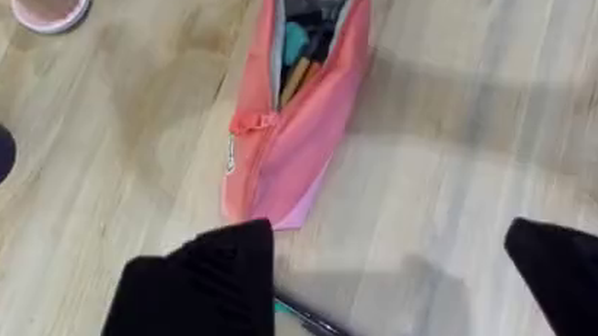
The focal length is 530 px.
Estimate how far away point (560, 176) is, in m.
0.470
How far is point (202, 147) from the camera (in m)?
0.504
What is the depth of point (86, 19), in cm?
54.8
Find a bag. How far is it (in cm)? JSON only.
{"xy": [285, 127], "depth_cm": 40.3}
